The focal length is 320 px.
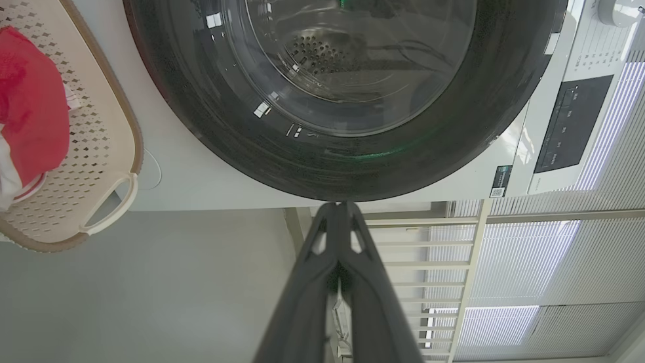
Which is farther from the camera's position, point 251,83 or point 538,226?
point 538,226

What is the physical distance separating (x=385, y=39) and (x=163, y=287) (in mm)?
665

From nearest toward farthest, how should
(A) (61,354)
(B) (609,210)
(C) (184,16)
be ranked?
(C) (184,16), (A) (61,354), (B) (609,210)

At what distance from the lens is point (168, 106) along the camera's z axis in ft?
1.506

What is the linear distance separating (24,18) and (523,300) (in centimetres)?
264.0

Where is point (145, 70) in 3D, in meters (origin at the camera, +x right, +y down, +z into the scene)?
(-0.234, -0.147, 0.429)

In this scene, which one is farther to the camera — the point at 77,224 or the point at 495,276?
the point at 495,276

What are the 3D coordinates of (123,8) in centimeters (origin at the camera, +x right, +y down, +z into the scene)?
(-23.9, -20.8, 38.0)

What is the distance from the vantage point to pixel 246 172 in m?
0.457

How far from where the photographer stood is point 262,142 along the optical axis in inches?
17.07

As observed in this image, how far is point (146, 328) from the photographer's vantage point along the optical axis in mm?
669

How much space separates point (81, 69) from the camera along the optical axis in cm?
41.7

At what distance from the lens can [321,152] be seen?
1.437 ft

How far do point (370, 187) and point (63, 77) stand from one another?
0.427 m

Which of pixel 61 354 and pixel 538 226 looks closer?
pixel 61 354

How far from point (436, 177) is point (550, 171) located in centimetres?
20.3

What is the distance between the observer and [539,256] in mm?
1835

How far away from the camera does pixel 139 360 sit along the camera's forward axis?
647 mm

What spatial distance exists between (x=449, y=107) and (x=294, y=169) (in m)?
0.220

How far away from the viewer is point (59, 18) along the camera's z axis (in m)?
0.373

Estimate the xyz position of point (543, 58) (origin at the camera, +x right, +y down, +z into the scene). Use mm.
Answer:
(244, -134, 324)

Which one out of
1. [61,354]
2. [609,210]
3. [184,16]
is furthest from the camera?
[609,210]

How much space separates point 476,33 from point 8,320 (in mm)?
664
